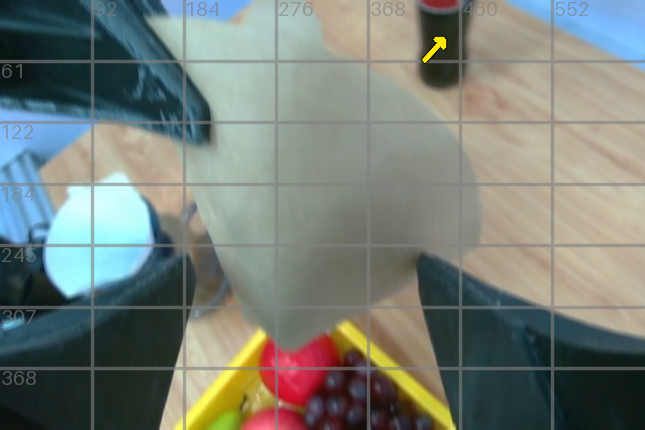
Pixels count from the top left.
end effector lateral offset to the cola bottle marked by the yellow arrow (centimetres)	right by 15.6
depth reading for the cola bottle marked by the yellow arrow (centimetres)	44.5
